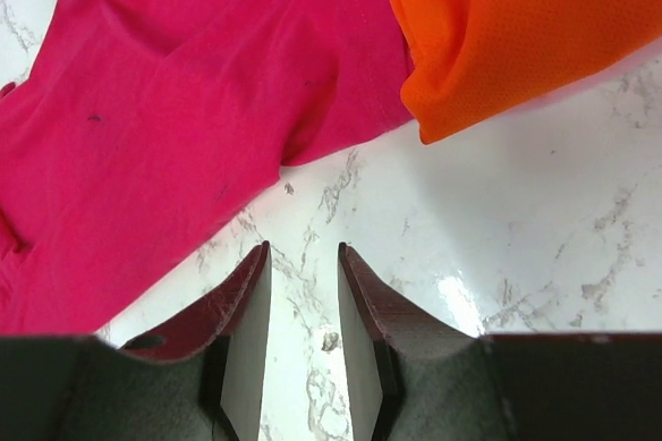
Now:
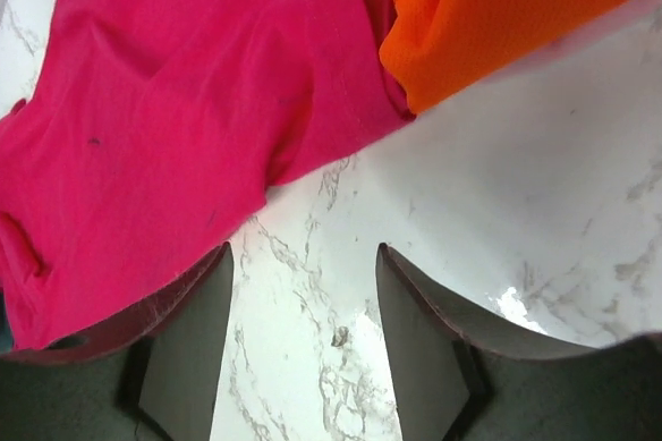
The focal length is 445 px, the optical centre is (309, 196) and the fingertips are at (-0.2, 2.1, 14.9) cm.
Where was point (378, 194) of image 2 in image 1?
[376, 212]
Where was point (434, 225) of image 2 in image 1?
[426, 242]
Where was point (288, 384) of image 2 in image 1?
[275, 387]
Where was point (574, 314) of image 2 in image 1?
[545, 326]
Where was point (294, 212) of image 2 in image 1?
[293, 223]
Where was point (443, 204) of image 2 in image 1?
[436, 224]
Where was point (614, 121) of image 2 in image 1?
[587, 163]
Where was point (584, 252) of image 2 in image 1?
[556, 273]
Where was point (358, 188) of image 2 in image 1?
[357, 206]
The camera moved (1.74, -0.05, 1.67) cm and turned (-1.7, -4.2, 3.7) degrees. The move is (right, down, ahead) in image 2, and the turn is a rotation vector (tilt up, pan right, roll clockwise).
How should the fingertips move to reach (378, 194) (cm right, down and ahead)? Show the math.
Same point in image 1: (376, 212)
Lens distortion: small
Corrected for the turn = (376, 212) rotated by (1.7, 4.2, -3.7) degrees = (410, 193)
Parallax in x = 410 - 378 = 32 px
Pixels from centre = 410 - 309 = 101 px
Depth = (focal length × move right - pixels from centre × move ahead) / parallax = (445 × 1.74 - 101 × 1.67) / 32 = (774.3 - 168.67) / 32 = 605.63 / 32 = 18.9 cm
Right of the camera = (x - centre x) × depth / focal length = (378 - 309) × 18.9 / 445 = 2.9 cm
Down from the camera = (y - centre y) × depth / focal length = (194 - 196) × 18.9 / 445 = -0.1 cm
From the fingertips = (right, down, depth) - fingertips = (2.9, -0.1, 18.9) - (-0.2, 2.1, 14.9) = (3.1, -2.2, 4.0) cm
Between the fingers? no
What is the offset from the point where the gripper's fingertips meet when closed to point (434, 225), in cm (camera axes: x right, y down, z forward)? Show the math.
Same point in image 1: (426, 242)
Lens distortion: small
Corrected for the turn = (426, 242) rotated by (1.7, 4.2, -3.7) degrees = (464, 221)
Parallax in x = 464 - 434 = 30 px
Pixels from centre = 464 - 309 = 155 px
Depth = (focal length × move right - pixels from centre × move ahead) / parallax = (445 × 1.74 - 155 × 1.67) / 30 = (774.3 - 258.85) / 30 = 515.45 / 30 = 17.2 cm
Right of the camera = (x - centre x) × depth / focal length = (434 - 309) × 17.2 / 445 = 4.8 cm
Down from the camera = (y - centre y) × depth / focal length = (225 - 196) × 17.2 / 445 = 1.1 cm
From the fingertips = (right, down, depth) - fingertips = (4.8, 1.1, 17.2) - (-0.2, 2.1, 14.9) = (5.0, -1.0, 2.3) cm
Between the fingers? no
